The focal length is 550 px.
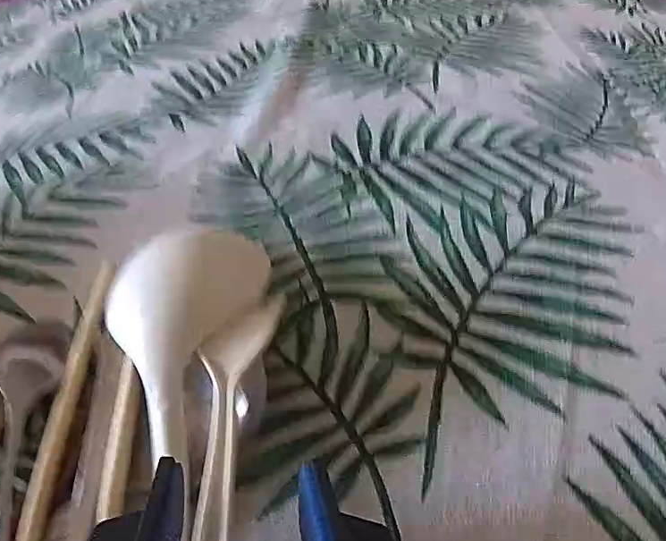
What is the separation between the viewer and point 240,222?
0.689 ft

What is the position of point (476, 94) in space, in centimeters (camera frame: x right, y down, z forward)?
(7.7, -9.3, 27.5)

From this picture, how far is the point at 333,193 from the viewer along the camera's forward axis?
8.64 inches

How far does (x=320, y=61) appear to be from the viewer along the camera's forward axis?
0.31m

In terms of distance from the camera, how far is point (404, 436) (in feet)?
0.48

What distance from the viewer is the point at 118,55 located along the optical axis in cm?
34.5

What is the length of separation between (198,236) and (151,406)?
0.06m

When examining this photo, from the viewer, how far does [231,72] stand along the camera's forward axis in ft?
1.00

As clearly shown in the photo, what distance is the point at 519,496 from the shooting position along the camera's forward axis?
5.22 inches

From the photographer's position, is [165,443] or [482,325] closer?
[165,443]

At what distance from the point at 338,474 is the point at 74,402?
8.1 cm

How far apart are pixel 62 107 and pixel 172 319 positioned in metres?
0.22

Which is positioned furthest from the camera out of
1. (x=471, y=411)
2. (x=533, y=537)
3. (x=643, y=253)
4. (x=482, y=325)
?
(x=643, y=253)

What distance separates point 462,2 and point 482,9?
20mm

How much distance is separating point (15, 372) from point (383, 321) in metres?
0.12

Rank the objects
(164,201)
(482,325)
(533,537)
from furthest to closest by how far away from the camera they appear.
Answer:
(164,201) > (482,325) > (533,537)

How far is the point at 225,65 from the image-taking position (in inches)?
12.30

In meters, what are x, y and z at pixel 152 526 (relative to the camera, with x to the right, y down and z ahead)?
(-0.030, 0.043, 0.082)

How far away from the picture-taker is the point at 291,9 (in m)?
0.38

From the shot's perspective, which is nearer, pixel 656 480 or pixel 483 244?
pixel 656 480

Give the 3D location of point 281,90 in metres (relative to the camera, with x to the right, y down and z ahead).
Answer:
(-0.025, -0.096, 0.283)

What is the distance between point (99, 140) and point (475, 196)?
187 mm

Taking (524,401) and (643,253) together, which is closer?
(524,401)
